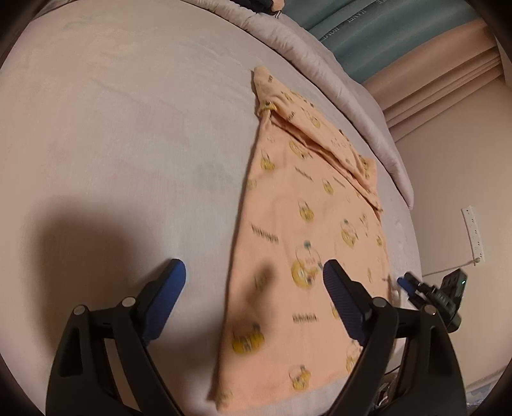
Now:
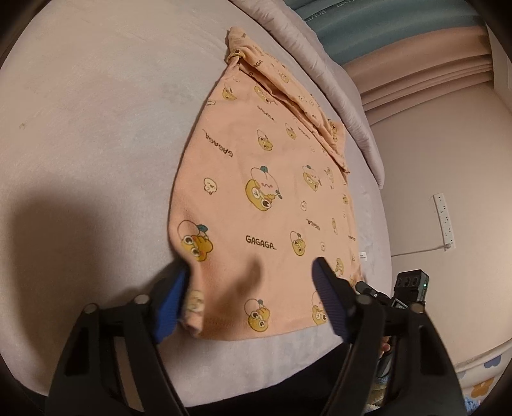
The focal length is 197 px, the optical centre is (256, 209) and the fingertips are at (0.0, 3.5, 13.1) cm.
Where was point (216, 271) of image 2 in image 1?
[267, 356]
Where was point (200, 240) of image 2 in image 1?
[255, 336]
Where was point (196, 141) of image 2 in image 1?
[243, 238]
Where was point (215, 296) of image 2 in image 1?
[266, 373]
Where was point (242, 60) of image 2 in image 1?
[273, 112]
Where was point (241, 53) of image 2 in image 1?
[272, 105]
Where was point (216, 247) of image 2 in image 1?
[267, 337]
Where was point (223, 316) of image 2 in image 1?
[273, 386]
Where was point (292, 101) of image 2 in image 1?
[326, 151]
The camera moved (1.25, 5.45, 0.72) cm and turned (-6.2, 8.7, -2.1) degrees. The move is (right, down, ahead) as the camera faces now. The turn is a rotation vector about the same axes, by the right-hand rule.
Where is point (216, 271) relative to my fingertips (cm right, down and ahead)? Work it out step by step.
Match in image 1: (267, 356)
Lens distortion: too large to triangulate
Estimated depth ≈ 12.0 cm
Right of the camera ≈ -2.6 cm
Down from the camera ≈ 4.0 cm
From the fingertips = (right, down, depth) - fingertips = (-2.6, 4.0, 12.0) - (0.0, 3.5, 13.1) = (-2.6, 0.5, -1.1) cm
If I closed now, would that point be between the fingertips? maybe
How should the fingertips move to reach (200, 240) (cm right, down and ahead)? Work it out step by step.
Match in image 1: (255, 336)
Lens distortion: too large to triangulate
Estimated depth ≈ 11.8 cm
Right of the camera ≈ -3.5 cm
Down from the camera ≈ 1.9 cm
From the fingertips = (right, down, depth) - fingertips = (-3.5, 1.9, 11.8) - (0.0, 3.5, 13.1) = (-3.5, -1.6, -1.3) cm
If I closed now, would that point be between the fingertips? no
